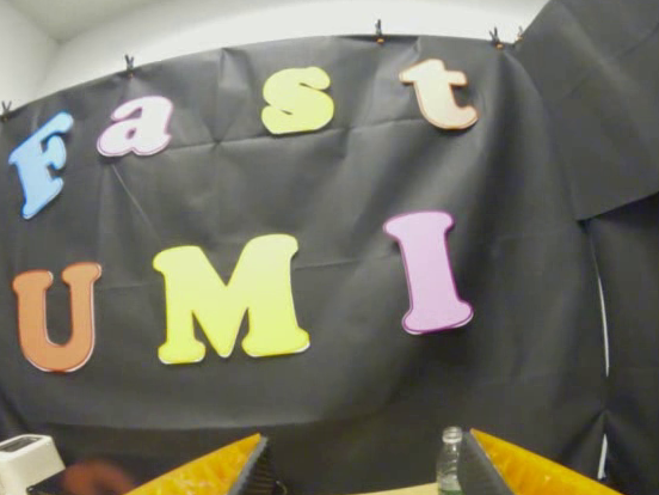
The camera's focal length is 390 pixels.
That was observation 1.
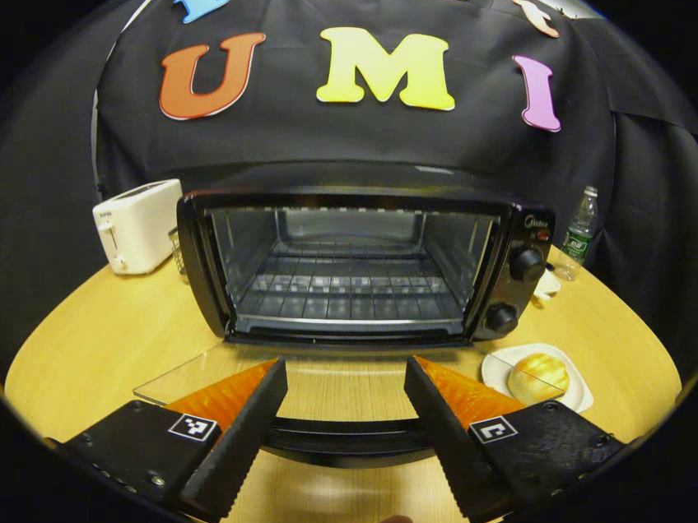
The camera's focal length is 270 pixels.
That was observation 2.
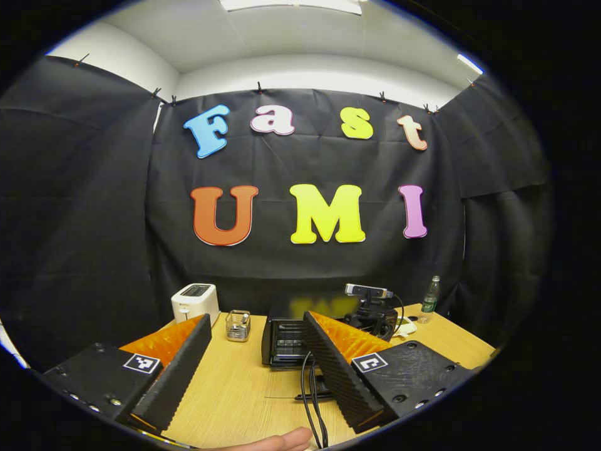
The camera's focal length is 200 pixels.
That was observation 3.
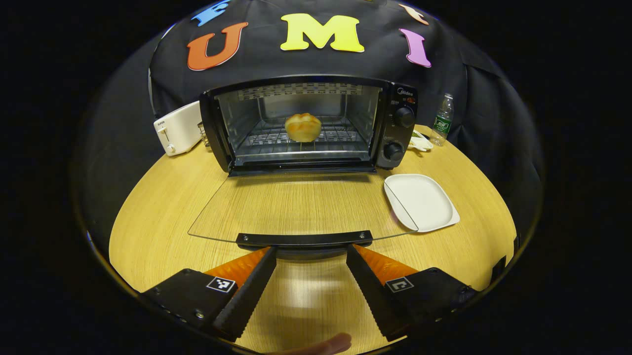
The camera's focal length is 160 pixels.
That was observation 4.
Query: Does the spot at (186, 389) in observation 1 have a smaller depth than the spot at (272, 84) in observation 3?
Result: Yes
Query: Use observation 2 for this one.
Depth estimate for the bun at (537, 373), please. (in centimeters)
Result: Approx. 17.7 cm
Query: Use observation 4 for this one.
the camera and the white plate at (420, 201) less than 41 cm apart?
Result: Yes
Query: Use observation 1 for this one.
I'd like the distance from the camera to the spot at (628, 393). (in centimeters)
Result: Approx. 62.4 cm
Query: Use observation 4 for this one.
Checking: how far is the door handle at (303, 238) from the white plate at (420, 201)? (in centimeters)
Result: Approx. 21.0 cm
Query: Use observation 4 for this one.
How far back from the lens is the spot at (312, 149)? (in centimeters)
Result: Approx. 29.7 cm
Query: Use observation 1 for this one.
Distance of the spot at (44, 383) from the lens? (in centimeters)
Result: Approx. 74.9 cm
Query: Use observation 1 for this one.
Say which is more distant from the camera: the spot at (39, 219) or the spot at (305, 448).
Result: The spot at (39, 219)
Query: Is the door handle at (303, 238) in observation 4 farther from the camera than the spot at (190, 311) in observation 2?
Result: No
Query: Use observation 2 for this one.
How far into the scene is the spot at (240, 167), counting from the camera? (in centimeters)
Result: Approx. 52.6 cm
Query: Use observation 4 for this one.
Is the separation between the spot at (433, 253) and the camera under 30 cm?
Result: Yes
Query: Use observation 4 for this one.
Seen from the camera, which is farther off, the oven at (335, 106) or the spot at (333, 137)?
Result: The oven at (335, 106)
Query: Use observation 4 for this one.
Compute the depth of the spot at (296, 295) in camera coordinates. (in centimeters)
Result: Approx. 13.4 cm
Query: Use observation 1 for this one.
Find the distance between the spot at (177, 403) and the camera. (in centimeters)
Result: Approx. 76.3 cm
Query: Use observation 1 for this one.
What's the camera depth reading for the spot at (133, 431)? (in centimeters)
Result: Approx. 73.1 cm
